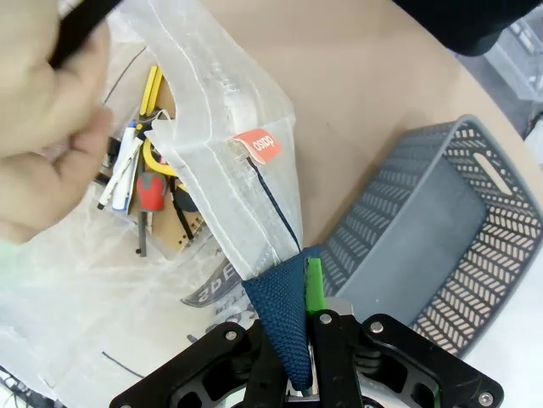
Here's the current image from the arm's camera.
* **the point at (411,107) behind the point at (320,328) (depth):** 0.248 m
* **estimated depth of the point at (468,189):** 0.356 m
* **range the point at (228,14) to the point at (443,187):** 0.330 m
